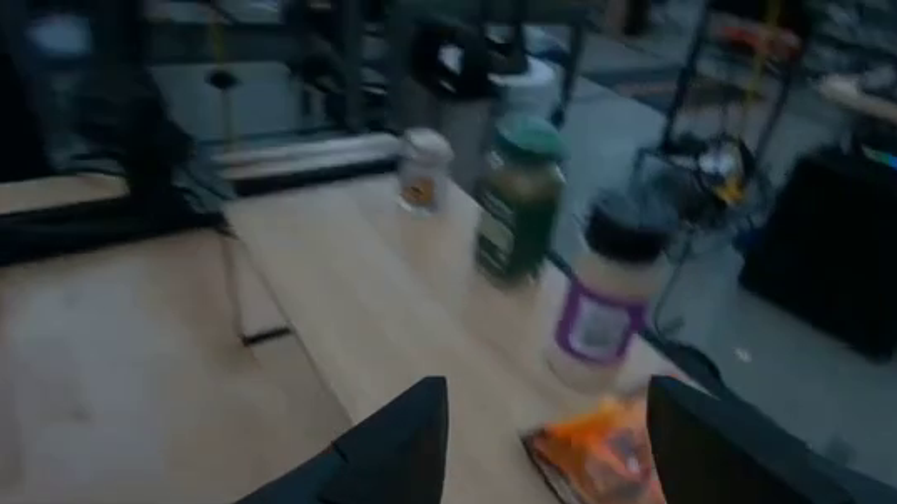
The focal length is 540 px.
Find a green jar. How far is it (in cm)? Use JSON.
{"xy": [521, 181], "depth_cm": 34.5}
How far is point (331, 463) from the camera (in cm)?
6.8
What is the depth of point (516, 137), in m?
0.34
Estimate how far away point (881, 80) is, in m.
2.06
